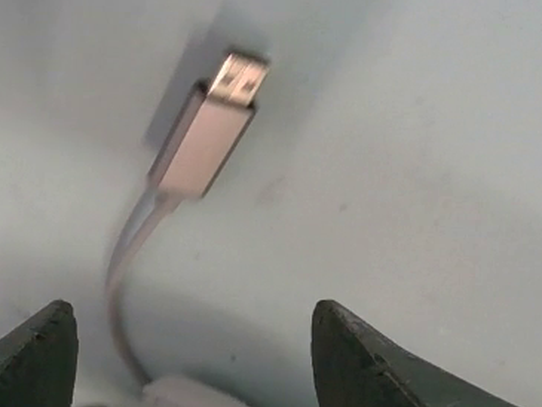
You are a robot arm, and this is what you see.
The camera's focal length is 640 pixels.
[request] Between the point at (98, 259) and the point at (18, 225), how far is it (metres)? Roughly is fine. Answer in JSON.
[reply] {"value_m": 0.03}
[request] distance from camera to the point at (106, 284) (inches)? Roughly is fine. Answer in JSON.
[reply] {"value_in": 9}
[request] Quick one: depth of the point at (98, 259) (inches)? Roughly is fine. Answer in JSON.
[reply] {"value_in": 9}
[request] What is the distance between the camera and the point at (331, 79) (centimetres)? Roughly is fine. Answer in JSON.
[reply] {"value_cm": 16}
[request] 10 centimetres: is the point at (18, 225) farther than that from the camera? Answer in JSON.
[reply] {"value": true}
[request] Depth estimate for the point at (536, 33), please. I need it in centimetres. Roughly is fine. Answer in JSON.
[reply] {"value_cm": 15}
